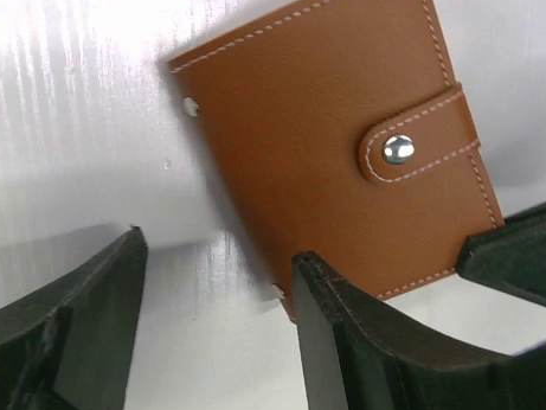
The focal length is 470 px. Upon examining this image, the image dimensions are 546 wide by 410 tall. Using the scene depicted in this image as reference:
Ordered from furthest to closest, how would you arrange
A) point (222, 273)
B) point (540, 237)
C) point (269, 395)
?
point (269, 395) > point (222, 273) > point (540, 237)

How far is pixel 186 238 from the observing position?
0.161 meters

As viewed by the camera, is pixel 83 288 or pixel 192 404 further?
pixel 192 404

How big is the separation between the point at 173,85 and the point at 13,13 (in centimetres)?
4.9

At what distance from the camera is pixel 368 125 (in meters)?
0.141

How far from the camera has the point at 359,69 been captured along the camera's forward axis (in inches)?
5.33

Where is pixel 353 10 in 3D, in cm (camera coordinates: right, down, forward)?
(2.2, -5.4, 13.0)

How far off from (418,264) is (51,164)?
4.85 inches

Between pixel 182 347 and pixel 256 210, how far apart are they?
0.061m

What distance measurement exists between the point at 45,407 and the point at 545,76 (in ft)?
0.821

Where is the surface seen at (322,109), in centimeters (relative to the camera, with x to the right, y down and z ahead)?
(1.5, -2.8, 13.9)

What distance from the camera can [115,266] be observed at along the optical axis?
0.397 ft

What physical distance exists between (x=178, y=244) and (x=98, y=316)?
6.0 cm

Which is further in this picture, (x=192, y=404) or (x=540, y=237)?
(x=192, y=404)

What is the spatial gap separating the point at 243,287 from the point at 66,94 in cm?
9.2

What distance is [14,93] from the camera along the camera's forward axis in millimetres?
126

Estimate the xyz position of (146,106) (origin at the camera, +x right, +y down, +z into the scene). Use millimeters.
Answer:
(-40, -31, 145)

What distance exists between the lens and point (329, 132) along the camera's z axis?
0.464ft

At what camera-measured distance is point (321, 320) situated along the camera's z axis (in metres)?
0.105

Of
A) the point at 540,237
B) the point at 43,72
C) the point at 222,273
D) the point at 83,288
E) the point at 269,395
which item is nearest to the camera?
the point at 83,288

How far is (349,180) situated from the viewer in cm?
14.8

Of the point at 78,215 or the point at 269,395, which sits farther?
the point at 269,395

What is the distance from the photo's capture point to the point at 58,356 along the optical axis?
0.078 meters
